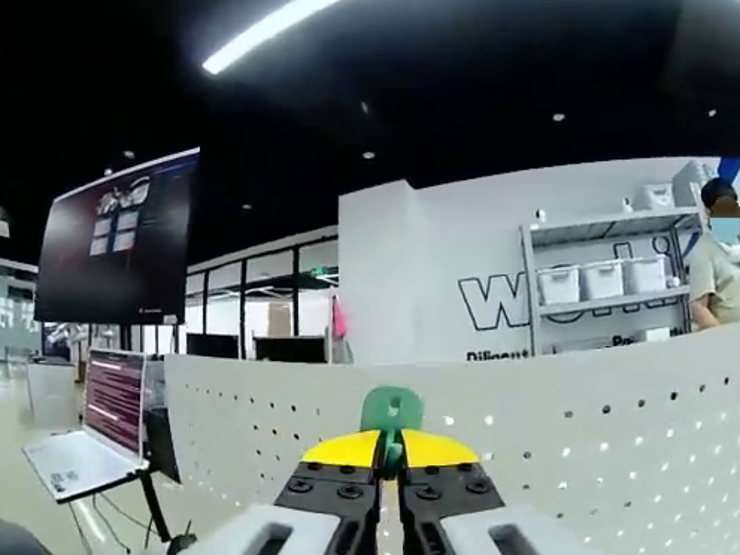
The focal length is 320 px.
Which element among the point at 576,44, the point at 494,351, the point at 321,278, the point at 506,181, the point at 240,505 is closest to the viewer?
the point at 240,505

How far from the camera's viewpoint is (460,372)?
0.608ft

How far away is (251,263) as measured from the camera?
4609mm

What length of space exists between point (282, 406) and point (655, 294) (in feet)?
7.732

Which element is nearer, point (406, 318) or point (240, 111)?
point (240, 111)

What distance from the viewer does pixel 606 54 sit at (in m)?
1.304

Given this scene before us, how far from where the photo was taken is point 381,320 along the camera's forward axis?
273.1cm

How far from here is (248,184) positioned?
309.3 cm

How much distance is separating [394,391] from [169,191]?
60.6 cm

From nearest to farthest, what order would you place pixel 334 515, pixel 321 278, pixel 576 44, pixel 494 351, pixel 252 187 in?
pixel 334 515
pixel 576 44
pixel 494 351
pixel 252 187
pixel 321 278

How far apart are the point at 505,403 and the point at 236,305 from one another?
194.48 inches

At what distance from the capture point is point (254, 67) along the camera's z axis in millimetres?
1719

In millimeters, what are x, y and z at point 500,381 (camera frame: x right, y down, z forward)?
(79, 63, 173)

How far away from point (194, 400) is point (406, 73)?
2.245m

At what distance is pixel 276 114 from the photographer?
7.202 feet

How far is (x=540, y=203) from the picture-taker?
8.046 feet

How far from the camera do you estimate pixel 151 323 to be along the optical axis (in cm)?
47.6

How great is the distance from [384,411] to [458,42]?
2.194 meters

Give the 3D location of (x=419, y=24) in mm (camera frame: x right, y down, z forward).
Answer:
(279, -1545, 1453)

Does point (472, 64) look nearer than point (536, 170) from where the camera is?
Yes

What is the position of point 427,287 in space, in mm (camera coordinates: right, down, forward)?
(507, 85, 2763)

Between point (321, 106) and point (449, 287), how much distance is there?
1840 mm

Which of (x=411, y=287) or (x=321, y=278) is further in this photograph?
(x=321, y=278)
